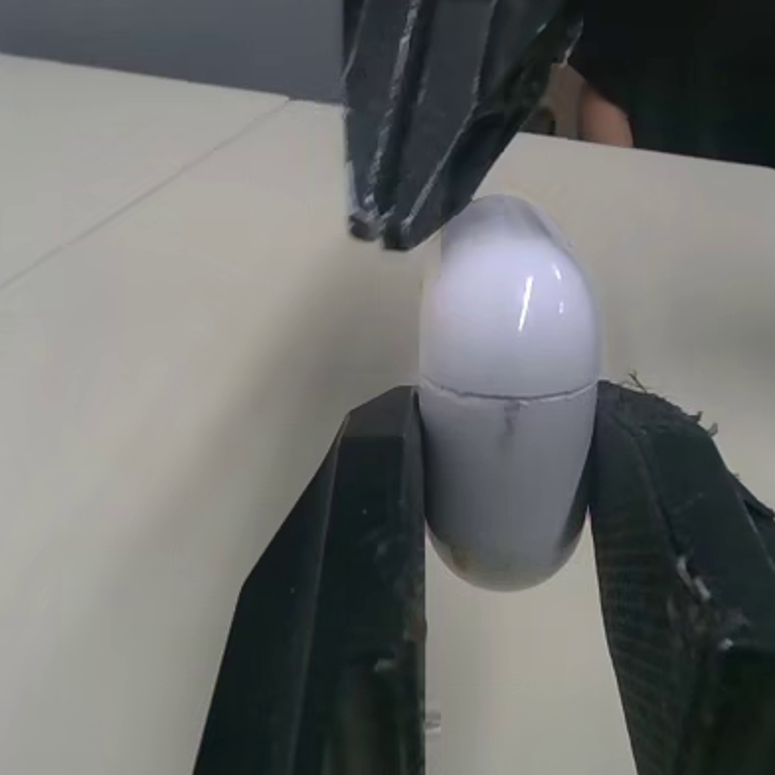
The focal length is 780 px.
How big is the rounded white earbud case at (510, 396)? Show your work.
True size ≈ 4.4 cm
Endpoints: (510, 196), (510, 588)
Size in pixels = 588 - 196 = 392 px
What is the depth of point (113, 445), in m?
0.252
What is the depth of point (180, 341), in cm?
30.9
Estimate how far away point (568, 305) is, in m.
0.081
